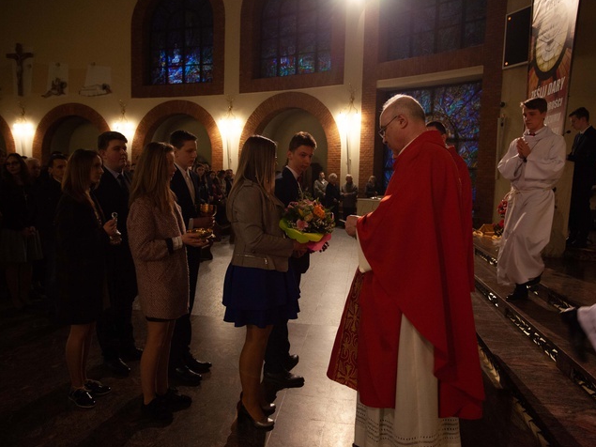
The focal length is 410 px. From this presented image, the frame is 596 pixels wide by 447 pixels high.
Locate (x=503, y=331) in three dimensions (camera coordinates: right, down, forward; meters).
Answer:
(1.82, 0.96, 3.71)

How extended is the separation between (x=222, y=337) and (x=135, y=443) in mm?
1609

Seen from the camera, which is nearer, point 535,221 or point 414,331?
point 414,331

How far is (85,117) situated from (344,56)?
33.8ft

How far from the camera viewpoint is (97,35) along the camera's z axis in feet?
51.8

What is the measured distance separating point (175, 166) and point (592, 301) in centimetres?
378

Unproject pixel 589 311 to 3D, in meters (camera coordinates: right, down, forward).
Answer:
(1.59, 0.48, 2.29)

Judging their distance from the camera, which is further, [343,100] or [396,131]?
[343,100]

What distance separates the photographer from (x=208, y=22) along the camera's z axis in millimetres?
15262

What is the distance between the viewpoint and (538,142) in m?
4.23

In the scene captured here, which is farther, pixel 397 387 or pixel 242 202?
pixel 242 202

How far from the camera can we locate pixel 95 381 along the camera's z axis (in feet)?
9.48

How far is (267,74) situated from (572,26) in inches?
430

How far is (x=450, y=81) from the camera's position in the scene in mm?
11725

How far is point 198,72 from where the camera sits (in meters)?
15.6

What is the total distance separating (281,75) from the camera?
1456cm

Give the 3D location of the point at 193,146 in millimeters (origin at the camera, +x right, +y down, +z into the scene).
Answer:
(-808, -593, 3196)

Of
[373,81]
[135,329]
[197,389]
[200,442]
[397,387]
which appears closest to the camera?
[397,387]

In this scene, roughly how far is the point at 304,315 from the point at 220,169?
11046 mm

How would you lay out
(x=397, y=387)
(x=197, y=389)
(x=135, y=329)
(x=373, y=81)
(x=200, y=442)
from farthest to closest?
(x=373, y=81) → (x=135, y=329) → (x=197, y=389) → (x=200, y=442) → (x=397, y=387)

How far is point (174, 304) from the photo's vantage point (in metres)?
2.52

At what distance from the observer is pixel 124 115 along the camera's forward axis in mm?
15707

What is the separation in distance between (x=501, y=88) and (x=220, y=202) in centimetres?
764
